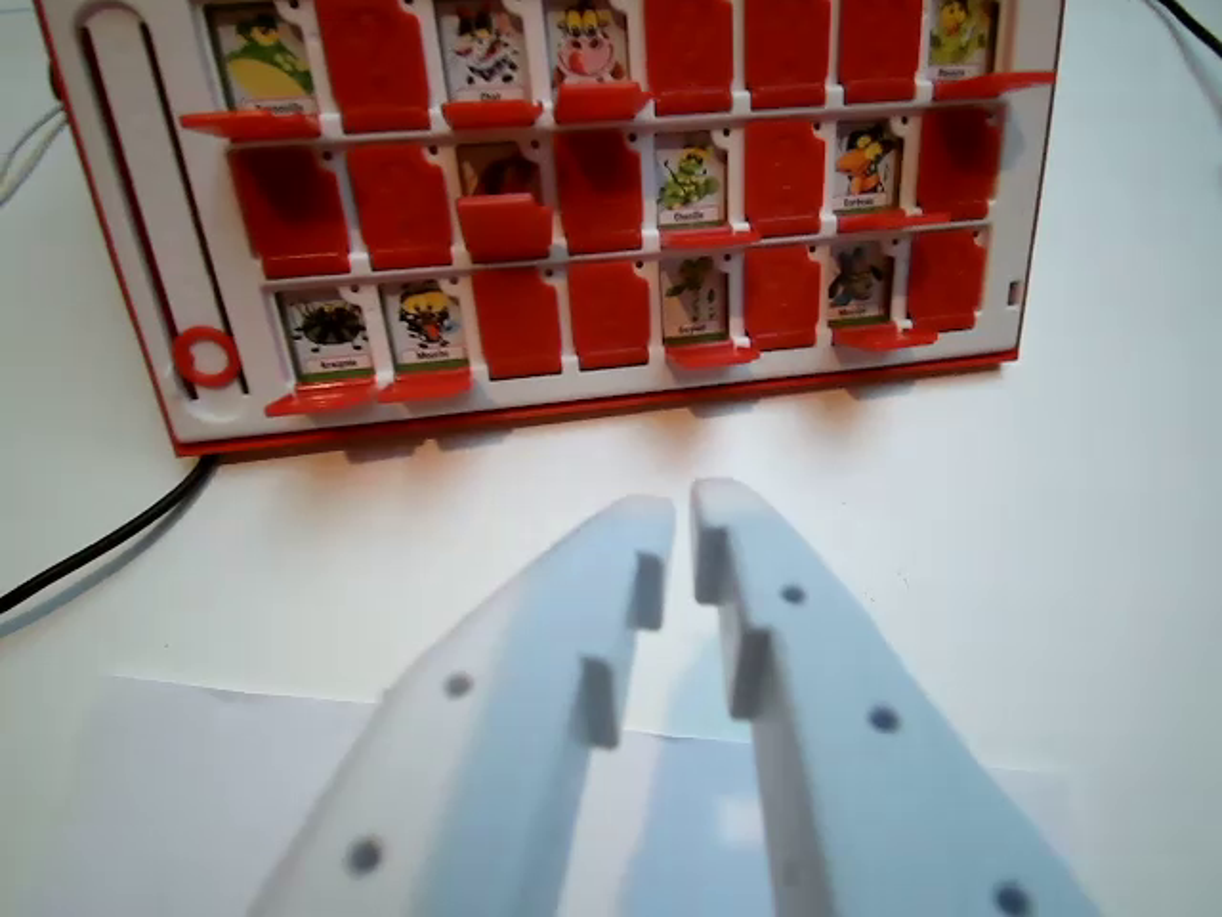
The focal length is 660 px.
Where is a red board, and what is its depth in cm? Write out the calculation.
Location: (596, 161)
Endpoints: (559, 194), (639, 188)
Apparent span = sqrt((639 - 559)^2 + (194 - 188)^2) = 80 px
True span: about 2.6 cm
Distance = focal length * true span / apparent span = 660 * 2.6 / 80 = 21.4 cm
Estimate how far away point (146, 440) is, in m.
0.228
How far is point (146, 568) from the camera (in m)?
0.212
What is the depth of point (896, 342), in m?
0.239
